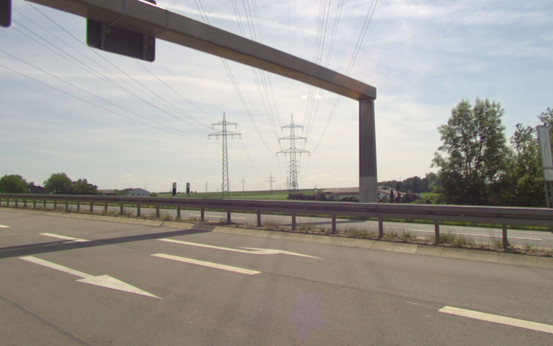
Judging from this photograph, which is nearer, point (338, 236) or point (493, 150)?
point (338, 236)

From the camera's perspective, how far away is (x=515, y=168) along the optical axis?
110ft

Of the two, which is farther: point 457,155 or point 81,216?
point 457,155

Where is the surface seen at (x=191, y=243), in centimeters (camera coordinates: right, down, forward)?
(-204, 166, 1059)

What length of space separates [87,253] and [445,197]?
35010 millimetres

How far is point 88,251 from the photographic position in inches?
377

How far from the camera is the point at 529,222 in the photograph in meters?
7.71

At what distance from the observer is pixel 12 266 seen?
319 inches

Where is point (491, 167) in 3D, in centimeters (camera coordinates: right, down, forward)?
(1973, -49, 4011)

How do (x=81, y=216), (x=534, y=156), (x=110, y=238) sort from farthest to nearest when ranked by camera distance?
(x=534, y=156) > (x=81, y=216) > (x=110, y=238)

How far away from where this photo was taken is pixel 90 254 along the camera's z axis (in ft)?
30.3

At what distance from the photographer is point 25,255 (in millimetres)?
9273

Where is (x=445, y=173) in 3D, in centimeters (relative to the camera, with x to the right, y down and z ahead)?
(1423, 4, 3676)

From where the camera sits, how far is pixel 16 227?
51.1ft

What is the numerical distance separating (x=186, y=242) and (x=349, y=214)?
4.02m

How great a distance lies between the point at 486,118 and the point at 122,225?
31.6 meters

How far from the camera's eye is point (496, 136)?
3791 centimetres

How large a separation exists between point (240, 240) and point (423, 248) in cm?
451

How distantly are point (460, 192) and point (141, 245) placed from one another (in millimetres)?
31960

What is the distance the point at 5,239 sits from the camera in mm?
12012

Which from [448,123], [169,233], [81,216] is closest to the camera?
[169,233]

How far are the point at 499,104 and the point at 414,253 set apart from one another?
3294 cm

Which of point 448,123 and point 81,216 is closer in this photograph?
point 81,216
